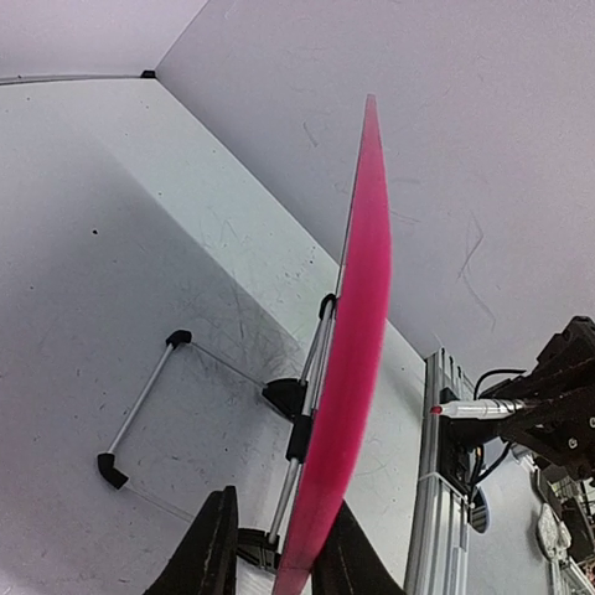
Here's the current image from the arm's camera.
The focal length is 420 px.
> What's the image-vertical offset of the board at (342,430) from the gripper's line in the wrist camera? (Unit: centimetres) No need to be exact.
up by 4
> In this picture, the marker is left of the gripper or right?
right
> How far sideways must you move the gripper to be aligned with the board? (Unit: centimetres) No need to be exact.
right by 1
